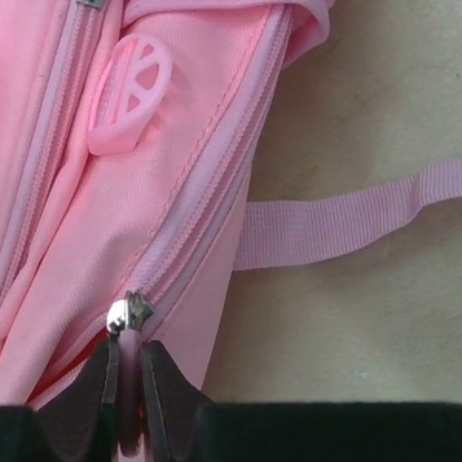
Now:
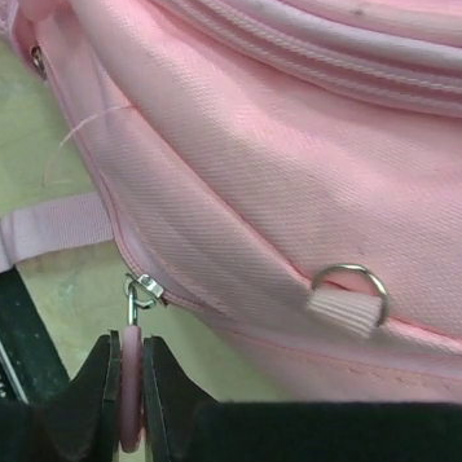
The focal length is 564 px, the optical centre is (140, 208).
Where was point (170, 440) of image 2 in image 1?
on the gripper
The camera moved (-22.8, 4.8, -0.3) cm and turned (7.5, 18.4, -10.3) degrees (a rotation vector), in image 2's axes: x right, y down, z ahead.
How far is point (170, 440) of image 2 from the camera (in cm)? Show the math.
In image 1: it moves with the camera, so can't triangulate
Depth by eye ~ 7.7 cm
